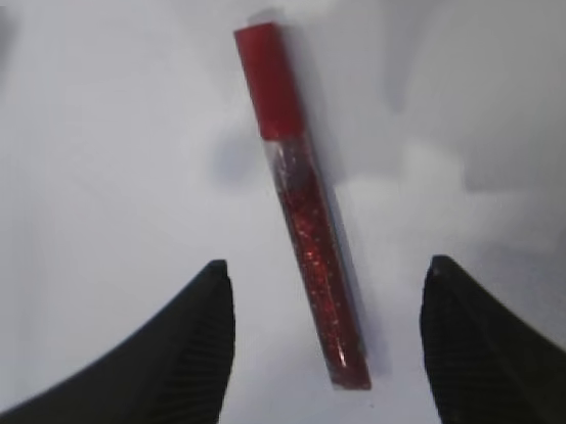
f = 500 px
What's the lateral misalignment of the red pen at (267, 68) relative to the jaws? Left: 1.5 cm.
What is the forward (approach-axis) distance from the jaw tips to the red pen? 4.3 cm.
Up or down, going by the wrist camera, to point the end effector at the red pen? Up.
